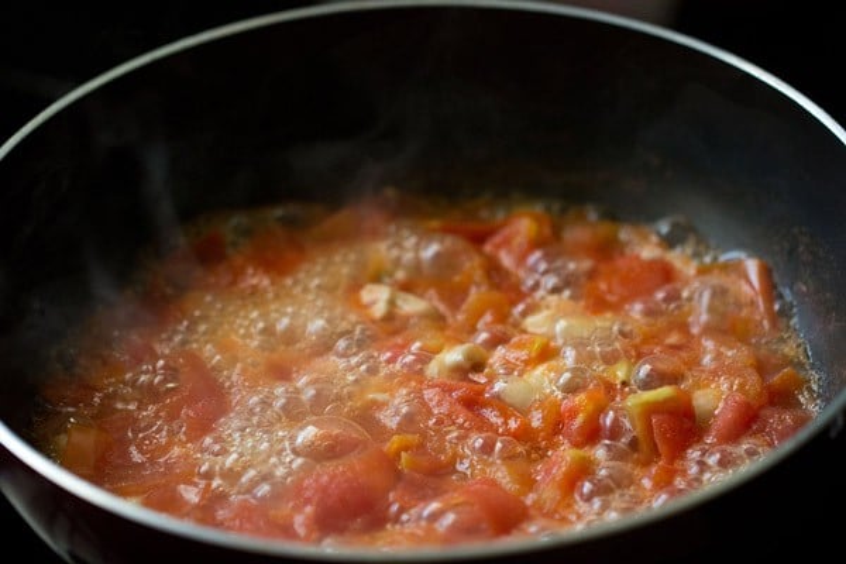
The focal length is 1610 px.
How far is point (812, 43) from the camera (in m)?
0.445
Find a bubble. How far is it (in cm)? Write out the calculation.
Location: (327, 439)
Endpoints: (293, 440), (368, 436)
Size in the image = √((368 − 293)² + (440 − 436)²) = 75 px
Physical size ≈ 1.6 cm
Depth = focal length × physical size / size in the image = 1610 × 1.6 / 75 = 34.3 cm
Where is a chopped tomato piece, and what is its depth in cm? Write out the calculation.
Location: (471, 512)
Endpoints: (409, 516), (525, 506)
Size in the image = √((525 − 409)² + (516 − 506)²) = 116 px
Physical size ≈ 2.4 cm
Depth = focal length × physical size / size in the image = 1610 × 2.4 / 116 = 33.3 cm
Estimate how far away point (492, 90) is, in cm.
43.5
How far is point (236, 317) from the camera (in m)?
0.401
